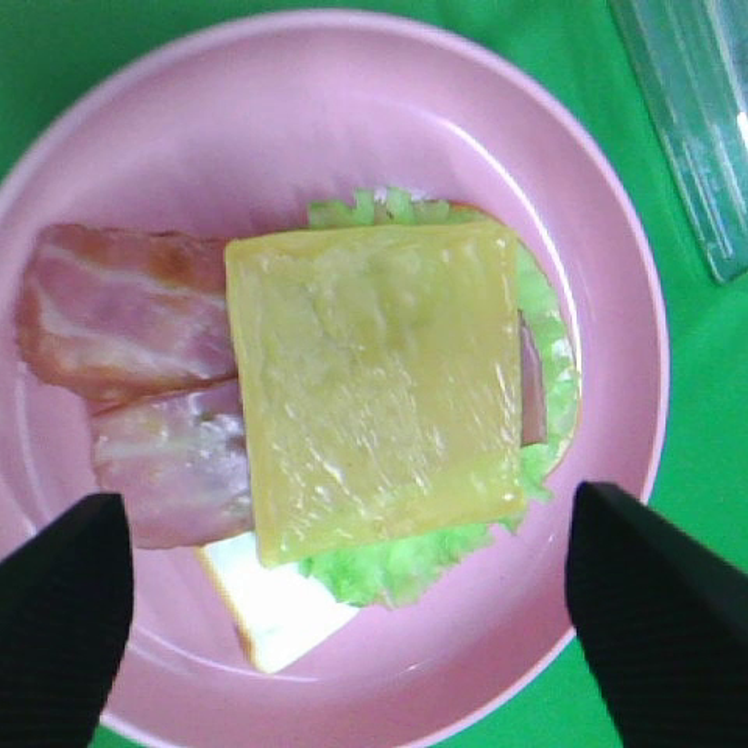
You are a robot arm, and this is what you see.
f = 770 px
Hey, is the hand aimed at the lettuce to within about 4 centimeters? Yes or no? No.
How far in front of the end effector tip, along its axis, is the lettuce (cm)? 8.8
